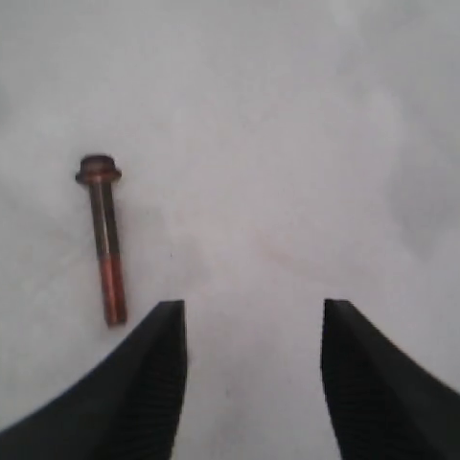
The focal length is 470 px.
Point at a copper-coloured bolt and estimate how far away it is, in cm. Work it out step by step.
Pixel: (104, 235)
Endpoints: (97, 154), (104, 319)
Apparent span = √((104 − 97)² + (319 − 154)²) = 165 px
Real span ≈ 6.5 cm
Distance = focal length × real span / apparent span = 470 × 6.5 / 165 = 18.5 cm
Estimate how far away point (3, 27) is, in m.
0.198
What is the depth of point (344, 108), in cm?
27.5
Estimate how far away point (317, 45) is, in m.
0.280
